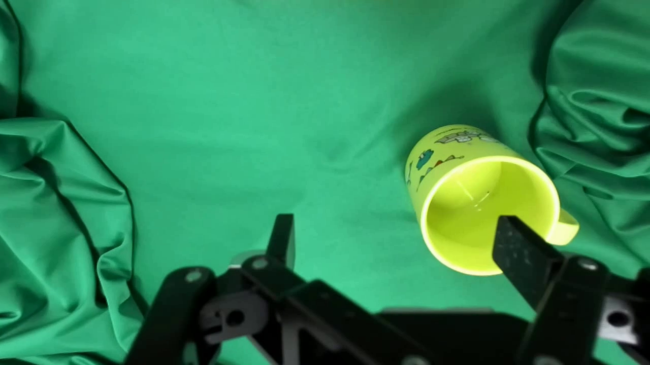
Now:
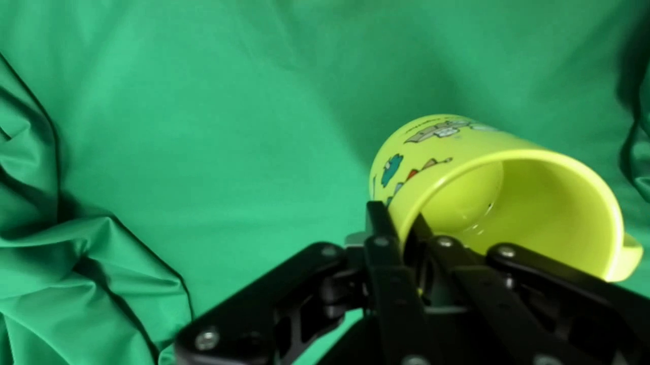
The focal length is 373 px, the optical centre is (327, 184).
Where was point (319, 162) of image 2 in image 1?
[262, 97]
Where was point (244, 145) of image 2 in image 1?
[194, 70]
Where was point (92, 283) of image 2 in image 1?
[42, 180]
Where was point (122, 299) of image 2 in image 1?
[69, 202]
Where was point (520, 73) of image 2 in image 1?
[447, 38]
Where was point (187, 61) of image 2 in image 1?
out of view
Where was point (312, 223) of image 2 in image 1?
[251, 154]
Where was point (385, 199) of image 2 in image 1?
moved
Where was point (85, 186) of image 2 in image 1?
[44, 89]
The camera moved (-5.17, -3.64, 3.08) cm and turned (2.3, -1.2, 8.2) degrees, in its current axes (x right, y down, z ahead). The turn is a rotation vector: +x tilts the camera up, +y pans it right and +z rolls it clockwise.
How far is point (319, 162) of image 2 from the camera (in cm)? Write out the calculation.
In image 1: (262, 97)
Lens distortion: small
With the camera's turn undone = (262, 97) rotated by (-2.3, 1.2, -8.2) degrees = (260, 122)
Shift in x = 260 − 319 = -59 px
Pixels from centre = 260 − 327 = -67 px
Depth = (focal length × move right − pixels from centre × move ahead) ÷ shift = (373 × (-5.17) − (-67) × 3.08) ÷ (-59) = (-1928.41 − (-206.36)) ÷ (-59) = -1722.05 ÷ (-59) = 29.2 cm
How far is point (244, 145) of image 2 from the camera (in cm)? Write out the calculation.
In image 1: (194, 70)
Lens distortion: small
With the camera's turn undone = (194, 70) rotated by (-2.3, 1.2, -8.2) degrees = (191, 106)
Shift in x = 191 − 244 = -53 px
Pixels from centre = 191 − 327 = -136 px
Depth = (focal length × move right − pixels from centre × move ahead) ÷ shift = (373 × (-5.17) − (-136) × 3.08) ÷ (-53) = (-1928.41 − (-418.88)) ÷ (-53) = -1509.53 ÷ (-53) = 28.5 cm
